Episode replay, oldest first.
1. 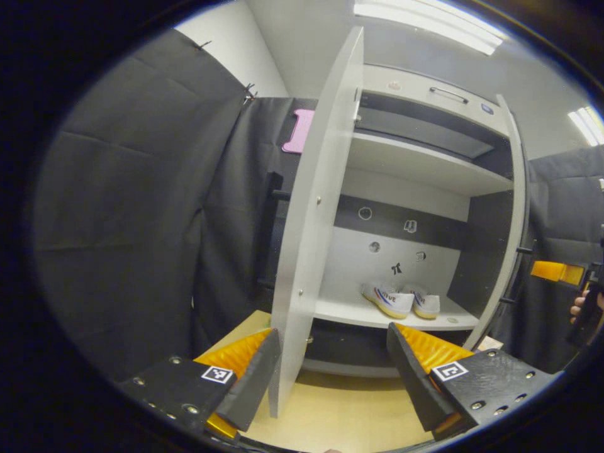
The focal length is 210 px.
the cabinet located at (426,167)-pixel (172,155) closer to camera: The cabinet located at (426,167)
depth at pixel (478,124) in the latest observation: 0.332 metres
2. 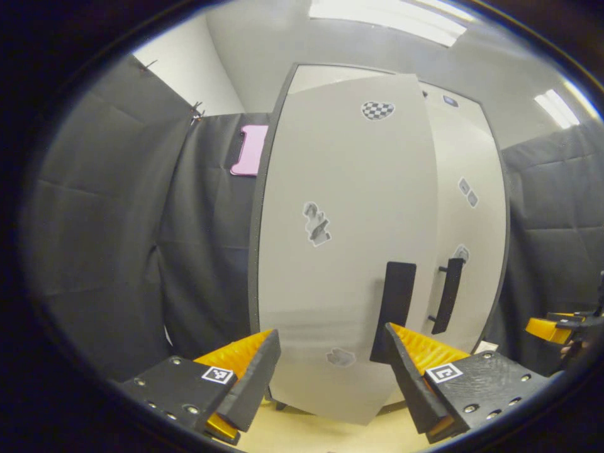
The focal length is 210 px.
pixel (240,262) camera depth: 0.868 metres
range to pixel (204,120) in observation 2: 0.958 metres
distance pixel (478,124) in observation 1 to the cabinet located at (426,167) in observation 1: 0.249 metres
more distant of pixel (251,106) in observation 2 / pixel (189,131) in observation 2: Pixel (251,106) in observation 2
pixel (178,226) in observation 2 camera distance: 0.855 metres
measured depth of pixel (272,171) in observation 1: 1.008 metres
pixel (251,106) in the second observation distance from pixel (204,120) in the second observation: 1.905 metres
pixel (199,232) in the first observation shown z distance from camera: 0.979 metres
